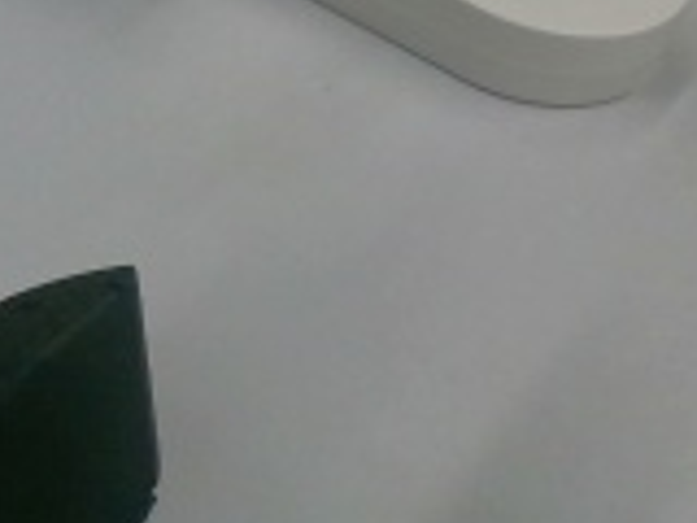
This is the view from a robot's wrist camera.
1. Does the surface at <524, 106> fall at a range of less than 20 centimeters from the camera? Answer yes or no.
no
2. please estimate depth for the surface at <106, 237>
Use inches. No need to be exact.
About 10 inches.
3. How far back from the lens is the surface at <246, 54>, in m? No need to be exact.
Maybe 0.30 meters.
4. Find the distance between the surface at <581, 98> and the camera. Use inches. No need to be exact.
It's about 12 inches away.
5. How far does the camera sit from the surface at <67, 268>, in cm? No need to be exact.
Approximately 25 centimeters.
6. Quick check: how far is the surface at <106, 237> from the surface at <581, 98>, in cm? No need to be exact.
They're about 15 centimeters apart.
